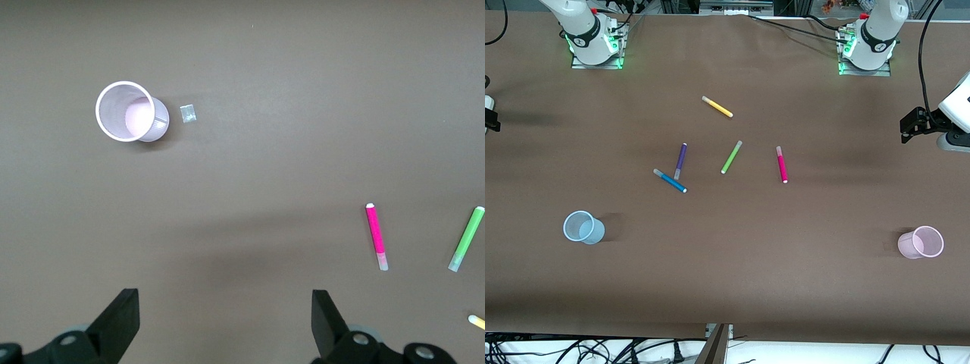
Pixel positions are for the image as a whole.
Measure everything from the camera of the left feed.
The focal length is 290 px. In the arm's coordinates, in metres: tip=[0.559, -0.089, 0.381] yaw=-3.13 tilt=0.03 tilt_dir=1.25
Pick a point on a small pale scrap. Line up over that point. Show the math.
Small pale scrap: pixel (188, 114)
Spot straight below the gripper: (241, 193)
Error right in the image: about -0.094 m
Error up in the image: about 0.147 m
Image right, in the arm's axes = (cos(yaw), sin(yaw)) = (cos(-3.13), sin(-3.13)) = (-1.000, -0.012)
Image up, in the arm's axes = (-sin(yaw), cos(yaw)) = (0.012, -1.000)
Move = error right * image right + error up * image up = -0.094 * (-1.000, -0.012) + 0.147 * (0.012, -1.000) = (0.096, -0.146) m
New position = tip + move = (0.559, -0.089) + (0.096, -0.146) = (0.655, -0.235) m
Distance to move = sqrt(0.096^2 + (-0.146)^2) = 0.175 m
Lined up to begin with (within 0.02 m)? 0.175 >= 0.02, so no
